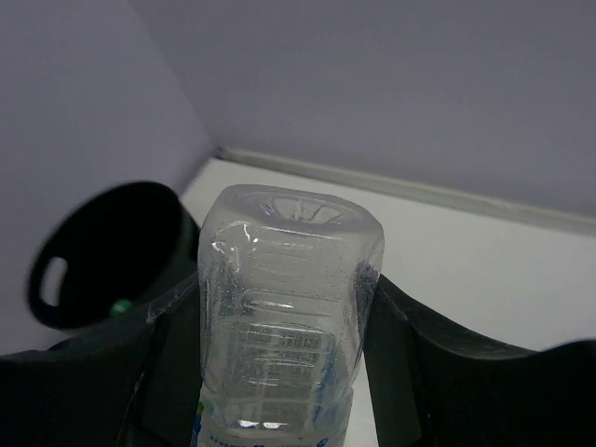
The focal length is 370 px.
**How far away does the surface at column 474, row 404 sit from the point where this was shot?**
5.4 cm

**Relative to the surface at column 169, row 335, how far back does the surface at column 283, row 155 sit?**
68.3 cm

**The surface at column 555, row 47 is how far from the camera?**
38.5 cm

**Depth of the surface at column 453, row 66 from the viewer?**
45.3 cm

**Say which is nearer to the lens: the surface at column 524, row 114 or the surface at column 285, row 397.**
the surface at column 285, row 397

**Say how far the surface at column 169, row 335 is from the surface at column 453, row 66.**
48.1 cm

